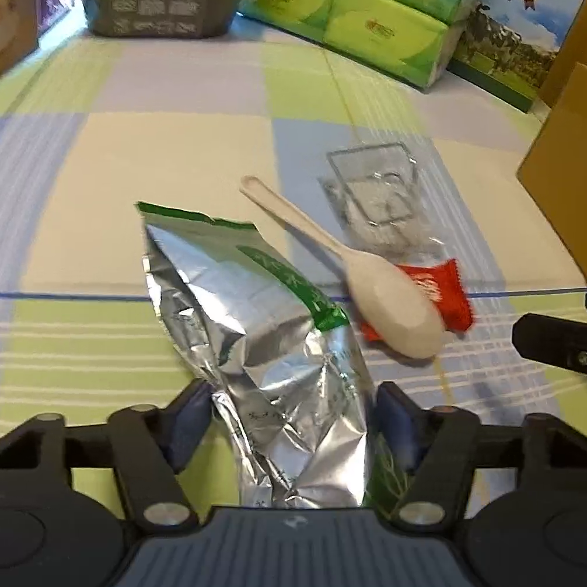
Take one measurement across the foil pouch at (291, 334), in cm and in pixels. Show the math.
Physical size ≈ 5.5 cm
Endpoints: (200, 377), (344, 311)
Size in pixels = √((344 − 200)² + (377 − 311)²) = 158 px
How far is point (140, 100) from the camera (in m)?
0.31
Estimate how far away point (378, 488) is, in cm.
12.1
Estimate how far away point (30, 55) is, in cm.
33.3
